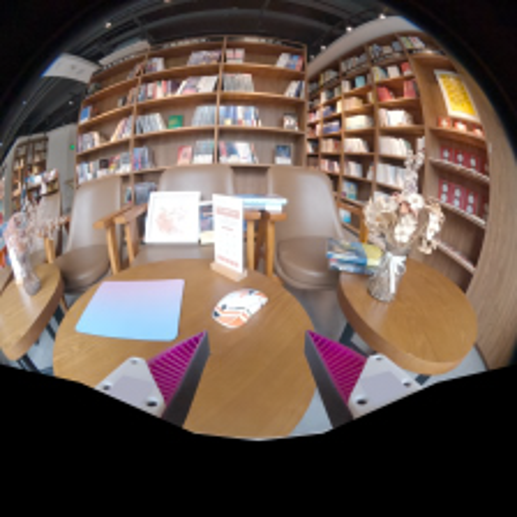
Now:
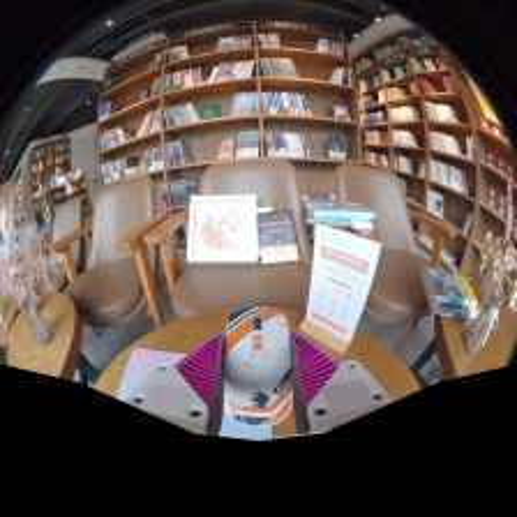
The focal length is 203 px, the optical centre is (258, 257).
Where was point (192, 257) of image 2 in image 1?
[149, 238]
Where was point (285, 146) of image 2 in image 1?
[235, 153]
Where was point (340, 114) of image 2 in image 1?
[289, 124]
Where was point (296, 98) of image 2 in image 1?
[249, 110]
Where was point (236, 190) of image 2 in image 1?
[185, 188]
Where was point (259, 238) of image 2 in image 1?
[200, 225]
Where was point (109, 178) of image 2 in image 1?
[83, 179]
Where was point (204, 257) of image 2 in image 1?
[157, 238]
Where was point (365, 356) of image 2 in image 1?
[256, 285]
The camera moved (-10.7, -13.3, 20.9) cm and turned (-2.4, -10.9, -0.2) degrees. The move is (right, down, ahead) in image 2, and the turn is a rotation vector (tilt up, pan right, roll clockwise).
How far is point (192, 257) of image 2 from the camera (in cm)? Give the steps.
In image 1: (149, 238)
Lens distortion: too large to triangulate
Depth ~ 79.2 cm
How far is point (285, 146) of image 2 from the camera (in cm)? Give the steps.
In image 1: (235, 153)
Lens distortion: too large to triangulate
Depth ~ 146.5 cm
